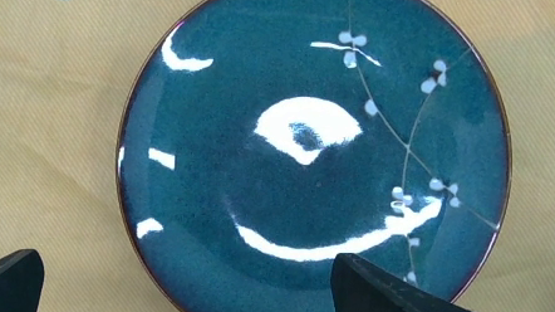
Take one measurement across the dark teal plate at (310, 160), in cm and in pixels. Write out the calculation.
True size ≈ 21.1 cm
Edge pixels: (137, 248), (486, 69)
Size in the image = √((486 − 137)² + (248 − 69)²) = 392 px
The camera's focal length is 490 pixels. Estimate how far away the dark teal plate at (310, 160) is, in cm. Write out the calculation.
Depth = focal length × true size / size in the image = 490 × 21.1 / 392 = 26.4 cm
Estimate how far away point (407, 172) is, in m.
0.281
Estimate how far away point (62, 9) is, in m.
0.292
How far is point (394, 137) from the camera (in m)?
0.281
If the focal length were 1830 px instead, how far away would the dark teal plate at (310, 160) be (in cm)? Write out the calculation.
Depth = focal length × true size / size in the image = 1830 × 21.1 / 392 = 98.5 cm
